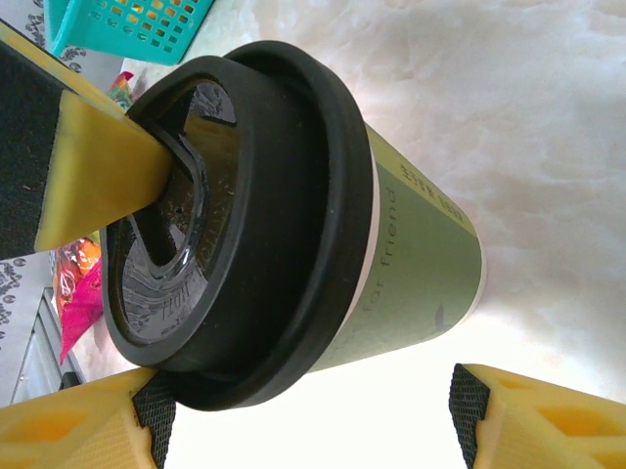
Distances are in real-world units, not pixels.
distance between point (87, 429) and point (392, 410) = 13.8 cm
viewer distance to point (392, 410) = 17.0 cm
range to point (471, 267) = 13.7 cm
